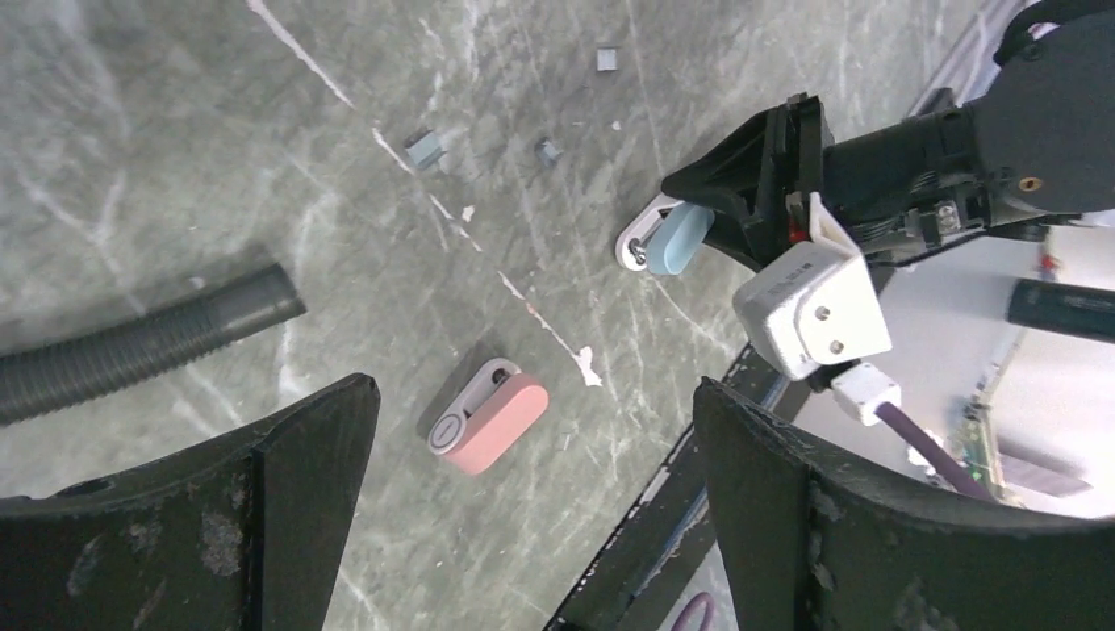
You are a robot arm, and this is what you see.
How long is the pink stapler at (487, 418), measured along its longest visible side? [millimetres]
61 mm.

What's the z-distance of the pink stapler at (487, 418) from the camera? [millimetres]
299 mm.

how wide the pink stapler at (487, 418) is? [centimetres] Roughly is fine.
4 cm.

